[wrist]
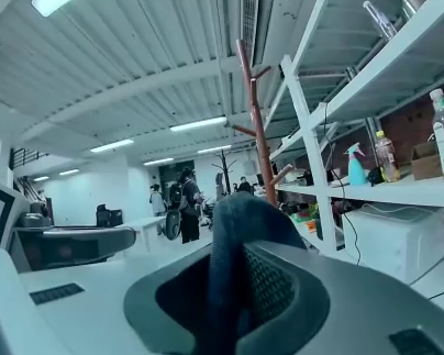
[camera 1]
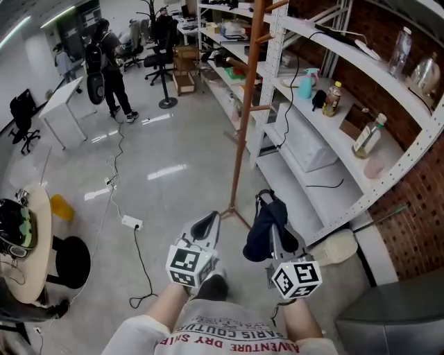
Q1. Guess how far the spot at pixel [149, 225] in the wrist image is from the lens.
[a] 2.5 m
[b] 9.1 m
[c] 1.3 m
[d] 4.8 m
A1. [a]

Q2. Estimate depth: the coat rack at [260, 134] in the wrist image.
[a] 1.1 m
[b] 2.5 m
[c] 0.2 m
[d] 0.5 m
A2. [d]

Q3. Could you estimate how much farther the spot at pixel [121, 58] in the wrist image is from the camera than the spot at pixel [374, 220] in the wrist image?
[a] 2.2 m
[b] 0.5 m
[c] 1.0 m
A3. [c]

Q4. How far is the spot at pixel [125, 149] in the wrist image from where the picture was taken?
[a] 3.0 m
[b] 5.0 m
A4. [b]

